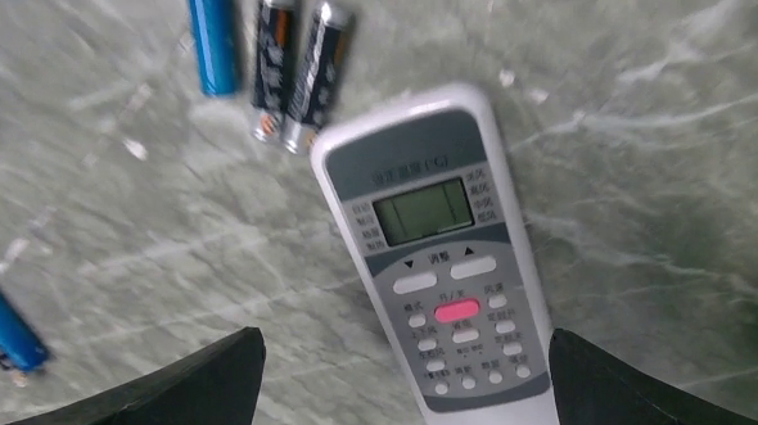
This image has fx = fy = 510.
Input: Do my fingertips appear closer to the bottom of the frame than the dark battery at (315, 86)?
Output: Yes.
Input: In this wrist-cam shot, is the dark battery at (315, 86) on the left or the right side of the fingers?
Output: Left.
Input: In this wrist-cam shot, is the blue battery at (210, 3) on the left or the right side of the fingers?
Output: Left.
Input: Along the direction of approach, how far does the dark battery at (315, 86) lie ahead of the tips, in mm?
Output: Still 52 mm.
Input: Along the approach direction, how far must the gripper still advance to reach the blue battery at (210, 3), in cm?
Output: About 6.1 cm.
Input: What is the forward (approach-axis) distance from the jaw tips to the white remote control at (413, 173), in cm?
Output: Roughly 3.3 cm.
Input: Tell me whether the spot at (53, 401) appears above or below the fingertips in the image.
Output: The spot at (53, 401) appears below the fingertips in the image.
